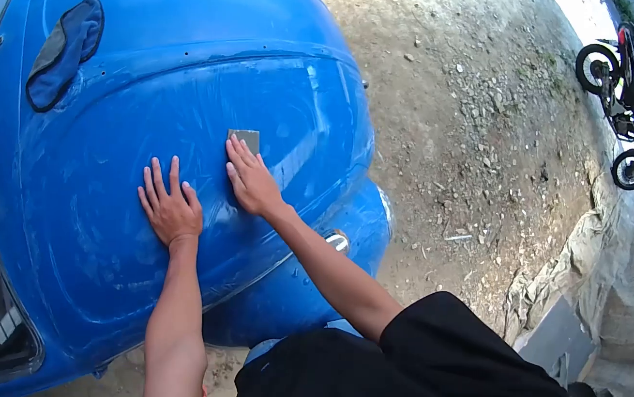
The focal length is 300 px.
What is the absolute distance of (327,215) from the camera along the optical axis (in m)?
0.746

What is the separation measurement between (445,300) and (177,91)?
57.3 centimetres

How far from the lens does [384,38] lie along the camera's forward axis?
63.07 inches

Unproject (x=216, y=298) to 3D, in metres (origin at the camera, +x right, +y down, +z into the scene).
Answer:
(-0.210, 0.210, 0.573)

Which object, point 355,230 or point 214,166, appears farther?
point 355,230

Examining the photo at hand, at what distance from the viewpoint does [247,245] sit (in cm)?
59.0

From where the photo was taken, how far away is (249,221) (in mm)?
589

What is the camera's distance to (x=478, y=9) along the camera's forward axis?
1783 millimetres

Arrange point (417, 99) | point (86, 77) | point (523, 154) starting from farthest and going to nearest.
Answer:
point (523, 154) > point (417, 99) > point (86, 77)

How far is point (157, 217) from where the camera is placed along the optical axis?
47.2 centimetres

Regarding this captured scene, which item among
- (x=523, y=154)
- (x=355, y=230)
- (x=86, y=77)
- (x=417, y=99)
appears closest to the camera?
(x=86, y=77)

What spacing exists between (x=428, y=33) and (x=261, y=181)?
69.77 inches

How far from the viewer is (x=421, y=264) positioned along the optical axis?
1.617 meters

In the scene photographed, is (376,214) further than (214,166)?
Yes

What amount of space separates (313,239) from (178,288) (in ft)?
0.719

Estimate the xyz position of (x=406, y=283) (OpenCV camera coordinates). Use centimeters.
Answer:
(50.1, 49.1, 158.9)

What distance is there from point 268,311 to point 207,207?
33.4cm

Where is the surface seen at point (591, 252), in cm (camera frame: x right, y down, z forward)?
(254.8, 58.1, 185.5)

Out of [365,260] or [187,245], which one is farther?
[365,260]

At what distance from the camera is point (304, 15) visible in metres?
0.803

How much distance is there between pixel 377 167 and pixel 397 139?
208 mm

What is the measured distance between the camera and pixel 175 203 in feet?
1.582

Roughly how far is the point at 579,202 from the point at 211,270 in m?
3.029
